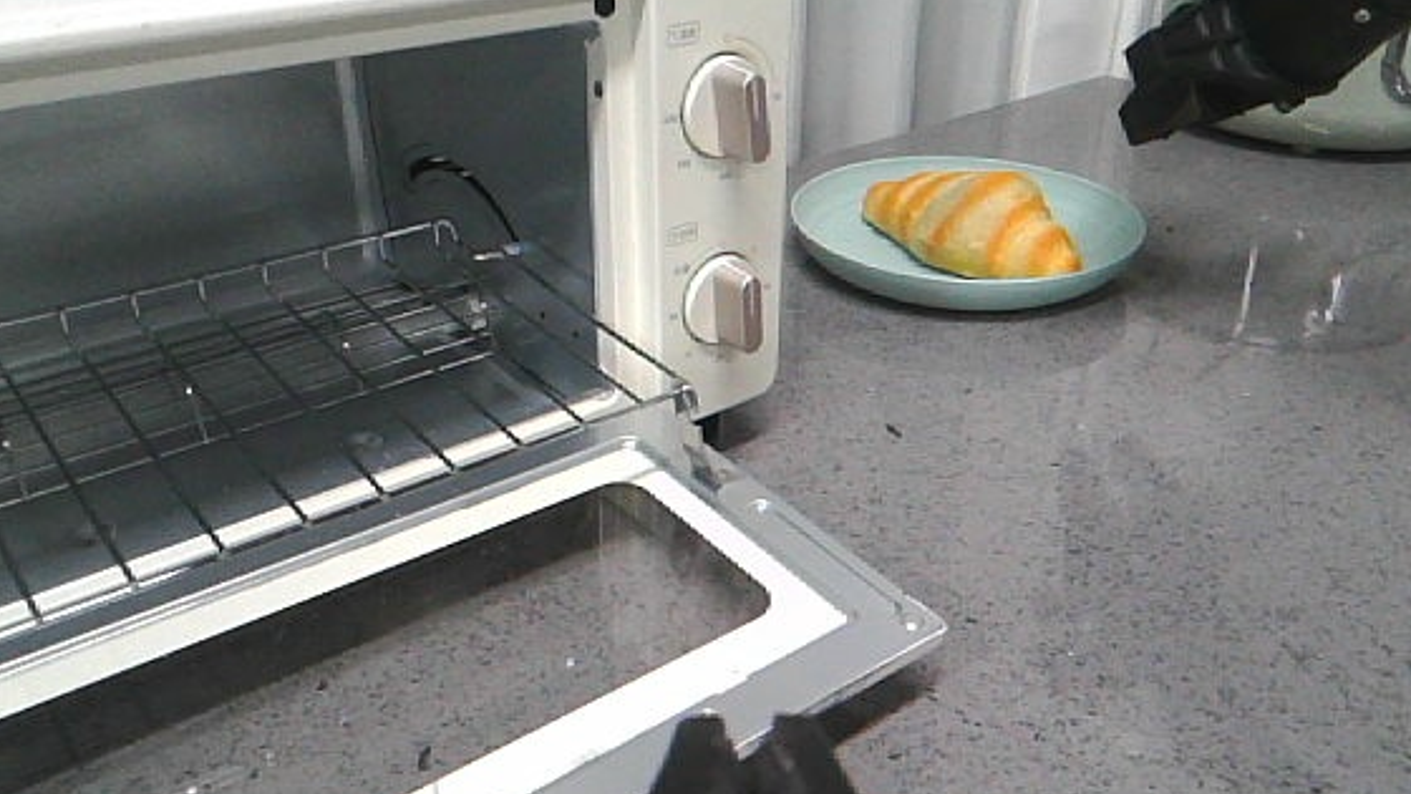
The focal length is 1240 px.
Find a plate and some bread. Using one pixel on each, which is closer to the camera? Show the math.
Plate: pixel (827, 207), depth ≈ 74.0 cm
Bread: pixel (978, 225), depth ≈ 66.7 cm
Depths: 66.7 < 74.0
Closer to the camera: bread
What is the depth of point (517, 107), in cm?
47.3
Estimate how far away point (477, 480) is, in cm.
44.2
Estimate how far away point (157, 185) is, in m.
0.521
